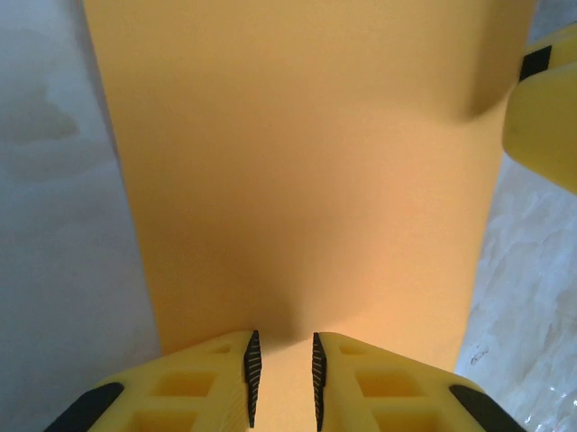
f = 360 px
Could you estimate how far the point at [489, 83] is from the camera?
12.0 centimeters
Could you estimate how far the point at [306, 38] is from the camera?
8.1 centimeters
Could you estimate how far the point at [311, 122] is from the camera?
8.8 centimeters
